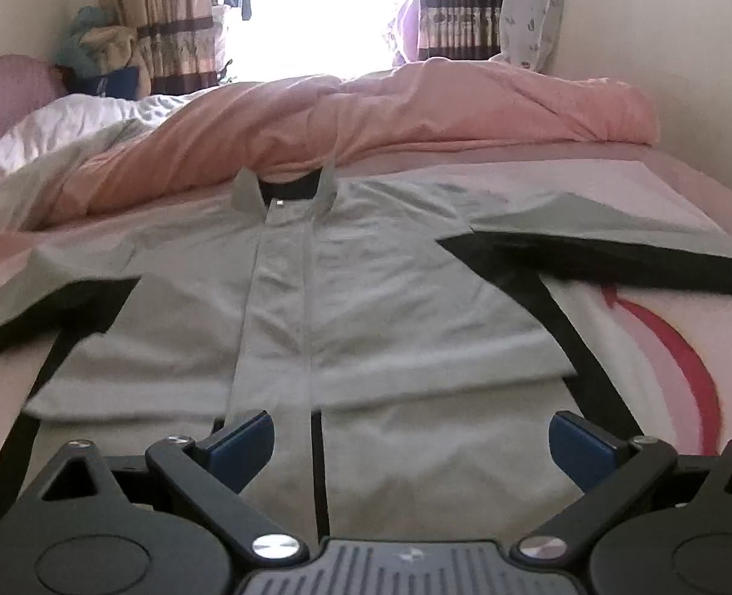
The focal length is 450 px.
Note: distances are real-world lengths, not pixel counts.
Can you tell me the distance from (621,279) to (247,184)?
504 mm

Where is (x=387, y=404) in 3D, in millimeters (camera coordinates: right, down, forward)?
(14, 72, 303)

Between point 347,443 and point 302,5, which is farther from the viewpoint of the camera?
point 302,5

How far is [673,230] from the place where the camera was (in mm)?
484

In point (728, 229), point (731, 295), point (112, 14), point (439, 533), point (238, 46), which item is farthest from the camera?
point (238, 46)

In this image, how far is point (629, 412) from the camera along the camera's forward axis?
0.267 m

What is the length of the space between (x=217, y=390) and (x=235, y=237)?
0.889 ft

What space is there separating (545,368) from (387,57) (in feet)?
9.580

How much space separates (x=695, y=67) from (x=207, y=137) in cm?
156.5

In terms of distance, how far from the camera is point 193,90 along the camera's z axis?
212.4cm

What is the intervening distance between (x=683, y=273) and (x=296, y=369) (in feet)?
1.318

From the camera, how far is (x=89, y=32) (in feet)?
6.141

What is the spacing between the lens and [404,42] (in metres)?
2.417

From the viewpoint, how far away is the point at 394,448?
26.6 cm

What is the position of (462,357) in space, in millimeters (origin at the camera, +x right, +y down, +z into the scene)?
(72, 45, 338)

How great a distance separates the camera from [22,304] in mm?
452

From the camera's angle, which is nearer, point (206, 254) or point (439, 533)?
point (439, 533)

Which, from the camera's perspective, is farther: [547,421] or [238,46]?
[238,46]

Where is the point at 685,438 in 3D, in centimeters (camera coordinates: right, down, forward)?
(22.3, 10.1, 25.3)

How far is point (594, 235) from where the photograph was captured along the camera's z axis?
46.6cm

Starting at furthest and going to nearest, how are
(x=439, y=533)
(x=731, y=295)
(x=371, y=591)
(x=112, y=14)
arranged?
1. (x=112, y=14)
2. (x=731, y=295)
3. (x=439, y=533)
4. (x=371, y=591)

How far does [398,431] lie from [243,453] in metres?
0.185

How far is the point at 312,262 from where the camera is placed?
0.482 meters
